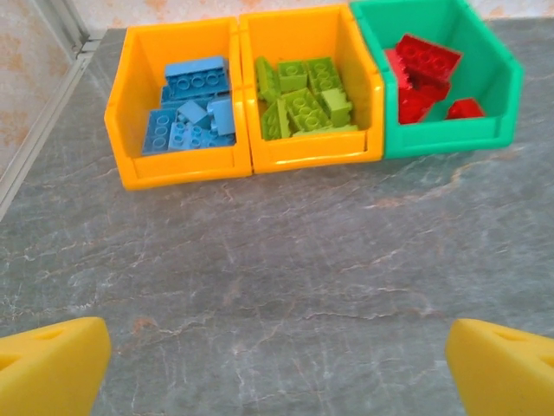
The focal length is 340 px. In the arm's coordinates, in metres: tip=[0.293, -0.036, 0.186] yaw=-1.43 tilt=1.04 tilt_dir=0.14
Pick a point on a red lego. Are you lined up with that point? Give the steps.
Red lego: at (464, 108)
Where the gripper would land, going straight down: (284, 394)
Offset right in the picture ≈ 0.183 m
Offset up in the picture ≈ 0.244 m
Picture right, in the arm's axes = (cos(yaw), sin(yaw)) = (cos(-1.43), sin(-1.43)) = (0.140, -0.990)
Picture up, in the arm's axes = (-sin(yaw), cos(yaw)) = (0.990, 0.140)
Move = offset right · picture right + offset up · picture up = 0.183 · (0.140, -0.990) + 0.244 · (0.990, 0.140) = (0.267, -0.147) m
New position = tip + move = (0.293, -0.036) + (0.267, -0.147) = (0.560, -0.183) m
Length of the move = √(0.267² + (-0.147)²) = 0.305 m
Lined up (within 0.02 m)? 0.305 ≥ 0.02, so no
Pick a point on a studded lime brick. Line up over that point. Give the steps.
Studded lime brick: at (308, 117)
Where the gripper would land, going straight down: (284, 394)
Offset right in the picture ≈ 0.031 m
Offset up in the picture ≈ 0.251 m
Picture right, in the arm's axes = (cos(yaw), sin(yaw)) = (cos(-1.43), sin(-1.43)) = (0.140, -0.990)
Picture up, in the arm's axes = (-sin(yaw), cos(yaw)) = (0.990, 0.140)
Move = offset right · picture right + offset up · picture up = 0.031 · (0.140, -0.990) + 0.251 · (0.990, 0.140) = (0.253, 0.004) m
New position = tip + move = (0.293, -0.036) + (0.253, 0.004) = (0.546, -0.032) m
Length of the move = √(0.253² + 0.004²) = 0.253 m
Lined up before moving (within 0.02 m)? 0.253 ≥ 0.02, so no
